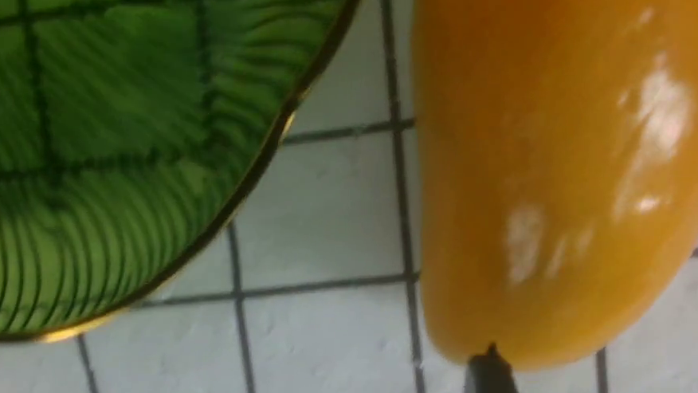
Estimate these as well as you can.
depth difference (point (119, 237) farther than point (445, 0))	3.9 centimetres
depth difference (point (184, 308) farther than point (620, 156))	6.9 centimetres
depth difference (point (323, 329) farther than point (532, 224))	5.8 centimetres
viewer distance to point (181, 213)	18.2 centimetres
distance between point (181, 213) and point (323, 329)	5.5 centimetres
